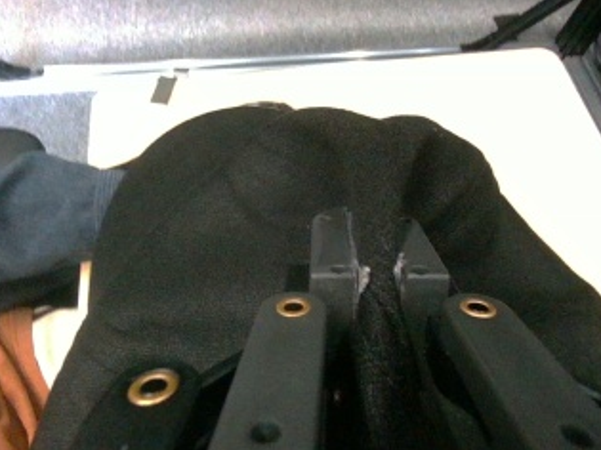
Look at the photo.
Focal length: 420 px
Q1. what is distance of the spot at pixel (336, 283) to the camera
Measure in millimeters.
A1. 79 millimeters.

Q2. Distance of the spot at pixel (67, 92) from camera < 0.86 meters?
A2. No.

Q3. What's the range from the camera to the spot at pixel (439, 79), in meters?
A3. 0.520 meters.

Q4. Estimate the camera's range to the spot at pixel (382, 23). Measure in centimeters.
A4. 135.2 centimeters.

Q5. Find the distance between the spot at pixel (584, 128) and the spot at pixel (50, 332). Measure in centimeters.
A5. 65.2 centimeters.

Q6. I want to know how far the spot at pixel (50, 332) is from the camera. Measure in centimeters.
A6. 43.5 centimeters.

